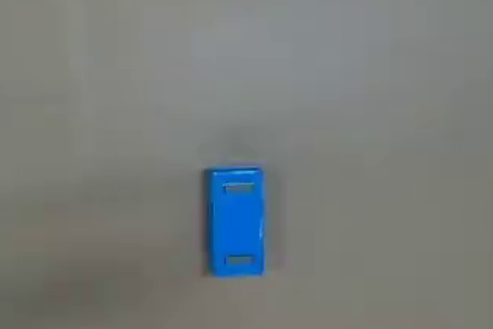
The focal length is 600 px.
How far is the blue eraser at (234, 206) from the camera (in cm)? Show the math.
Actual size ≈ 11.1 cm
Opposite edges: (234, 166), (234, 275)
Size in pixels = 275 - 166 = 109 px
Distance from the camera = focal length × actual size / size in pixels = 600 × 11.1 / 109 = 61.1 cm
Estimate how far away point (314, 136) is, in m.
0.620
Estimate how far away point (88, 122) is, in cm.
60.7
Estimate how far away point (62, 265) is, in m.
0.618
